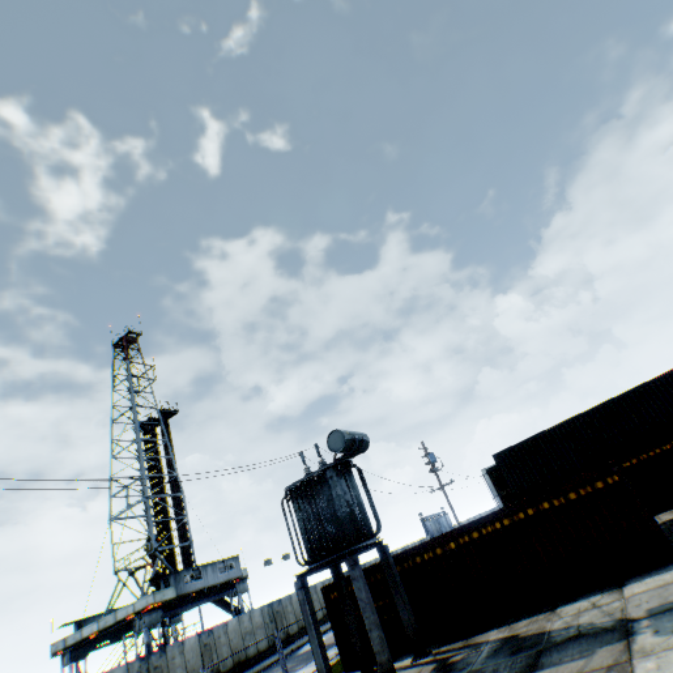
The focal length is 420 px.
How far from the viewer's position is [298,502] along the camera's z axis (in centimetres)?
1440

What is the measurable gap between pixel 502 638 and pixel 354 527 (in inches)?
205

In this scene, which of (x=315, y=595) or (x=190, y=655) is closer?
(x=190, y=655)

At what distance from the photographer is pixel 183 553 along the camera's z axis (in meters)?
40.4

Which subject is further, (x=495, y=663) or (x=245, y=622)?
(x=245, y=622)

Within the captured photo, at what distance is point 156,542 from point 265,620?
12.0 m

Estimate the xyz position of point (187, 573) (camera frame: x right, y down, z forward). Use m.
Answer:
(-11.82, 19.54, 33.91)

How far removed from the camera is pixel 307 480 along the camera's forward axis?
47.6 ft

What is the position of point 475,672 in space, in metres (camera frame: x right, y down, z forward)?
(3.37, 8.25, 9.56)

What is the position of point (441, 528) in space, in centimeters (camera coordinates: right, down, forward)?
(1782, 3330, 6794)

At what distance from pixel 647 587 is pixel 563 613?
229 centimetres

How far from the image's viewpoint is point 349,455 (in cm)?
1473

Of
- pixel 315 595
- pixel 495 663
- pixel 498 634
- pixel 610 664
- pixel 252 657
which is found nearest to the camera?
pixel 610 664

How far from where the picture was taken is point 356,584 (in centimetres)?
1246

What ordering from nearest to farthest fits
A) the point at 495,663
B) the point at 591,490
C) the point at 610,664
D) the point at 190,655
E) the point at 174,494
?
the point at 610,664
the point at 495,663
the point at 591,490
the point at 190,655
the point at 174,494

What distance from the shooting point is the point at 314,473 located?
14.8 m

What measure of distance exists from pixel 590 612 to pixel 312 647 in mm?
8112

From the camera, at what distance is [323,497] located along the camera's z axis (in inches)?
549

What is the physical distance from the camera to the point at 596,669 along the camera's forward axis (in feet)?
23.2

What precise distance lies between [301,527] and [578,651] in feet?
29.8

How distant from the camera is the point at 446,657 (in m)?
11.7

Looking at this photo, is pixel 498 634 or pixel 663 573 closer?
pixel 663 573

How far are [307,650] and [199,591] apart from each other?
39.0ft
